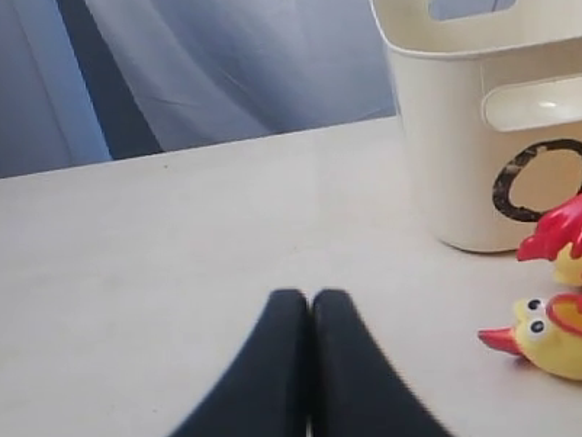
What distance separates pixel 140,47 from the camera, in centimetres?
93.7 centimetres.
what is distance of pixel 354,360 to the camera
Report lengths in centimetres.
That's 9.3 centimetres.
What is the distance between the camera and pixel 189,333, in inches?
Roughly 18.3 inches from the viewpoint.
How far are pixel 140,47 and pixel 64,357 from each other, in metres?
roughly 0.566 metres
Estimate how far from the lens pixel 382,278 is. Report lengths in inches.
18.6 inches or so.
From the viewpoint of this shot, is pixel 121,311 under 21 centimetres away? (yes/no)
no
